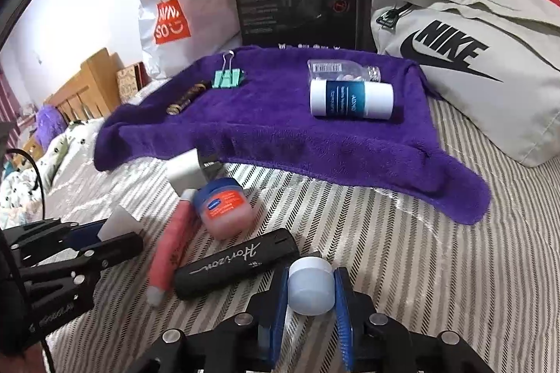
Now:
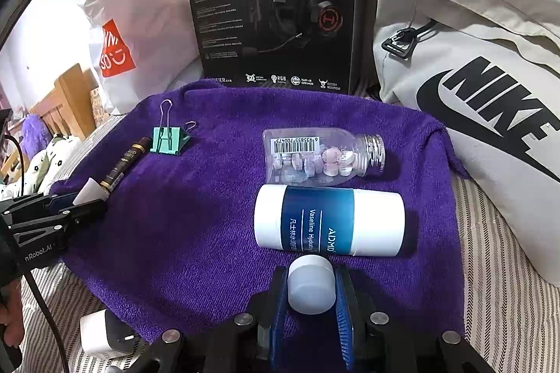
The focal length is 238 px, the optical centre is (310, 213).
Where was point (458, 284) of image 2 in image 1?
[426, 115]
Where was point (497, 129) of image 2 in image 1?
[449, 58]
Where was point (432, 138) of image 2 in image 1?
[410, 69]
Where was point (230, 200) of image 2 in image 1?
[284, 102]
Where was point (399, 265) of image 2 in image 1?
[394, 125]
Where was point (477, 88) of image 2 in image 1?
[434, 38]
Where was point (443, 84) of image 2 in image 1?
[415, 39]
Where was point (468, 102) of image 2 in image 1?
[430, 47]
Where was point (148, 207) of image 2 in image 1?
[220, 112]
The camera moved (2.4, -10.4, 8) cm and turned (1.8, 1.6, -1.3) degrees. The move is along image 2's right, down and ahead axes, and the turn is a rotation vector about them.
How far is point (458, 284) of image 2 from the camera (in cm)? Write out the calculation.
Same point in image 1: (426, 115)
Lens distortion: too large to triangulate
Estimated depth ≈ 8.9 cm
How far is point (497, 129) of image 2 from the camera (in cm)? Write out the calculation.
Same point in image 1: (449, 58)
Lens distortion: too large to triangulate
Estimated depth ≈ 11.7 cm
